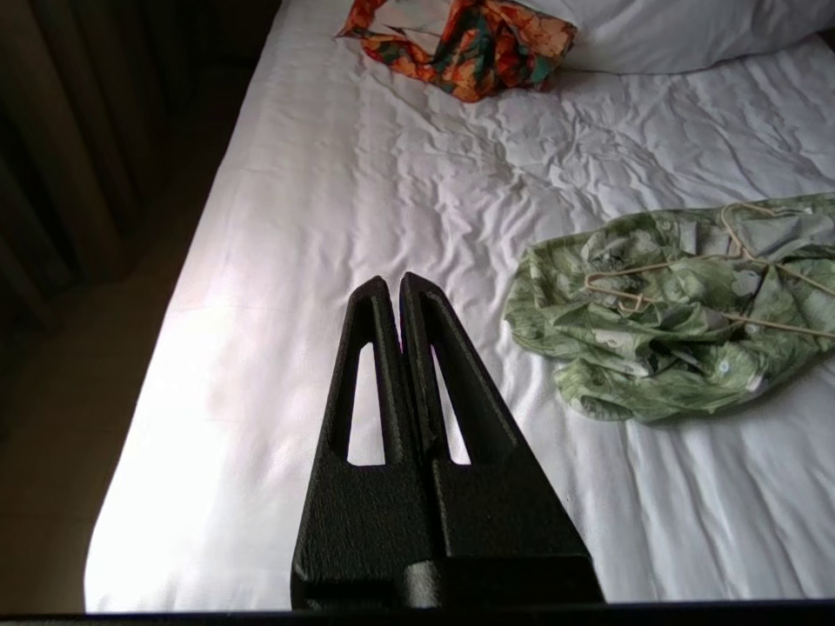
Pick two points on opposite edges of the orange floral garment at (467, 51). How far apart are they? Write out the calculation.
Real size ≈ 37.4 cm
Opposite edges: (364, 51), (567, 51)
Size in pixels = 567 - 364 = 203 px
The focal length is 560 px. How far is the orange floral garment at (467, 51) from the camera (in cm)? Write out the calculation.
Depth = focal length * real size / size in pixels = 560 * 37.4 / 203 = 103.2 cm
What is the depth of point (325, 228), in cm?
80.7
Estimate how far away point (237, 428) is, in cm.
60.4
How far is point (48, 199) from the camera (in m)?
1.24
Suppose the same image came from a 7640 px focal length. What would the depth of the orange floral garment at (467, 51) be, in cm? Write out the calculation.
Depth = focal length * real size / size in pixels = 7640 * 37.4 / 203 = 1407.6 cm
